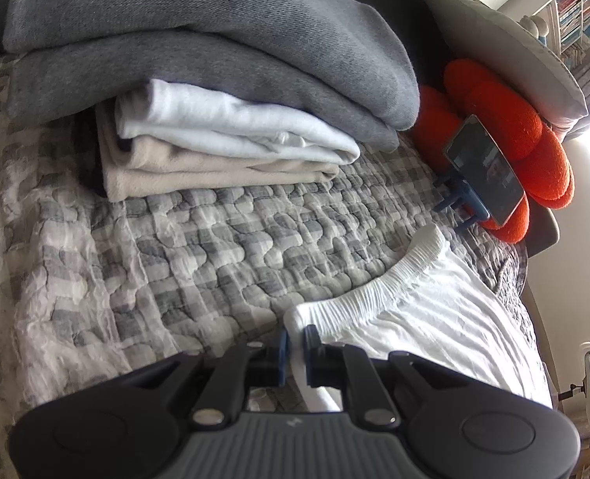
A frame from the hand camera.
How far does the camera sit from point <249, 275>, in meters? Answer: about 0.177 m
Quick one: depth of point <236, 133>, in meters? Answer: about 0.159 m
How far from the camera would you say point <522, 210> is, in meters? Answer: about 0.421 m
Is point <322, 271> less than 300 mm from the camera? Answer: yes
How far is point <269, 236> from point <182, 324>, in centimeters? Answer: about 8.8 cm
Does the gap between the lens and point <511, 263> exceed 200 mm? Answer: yes
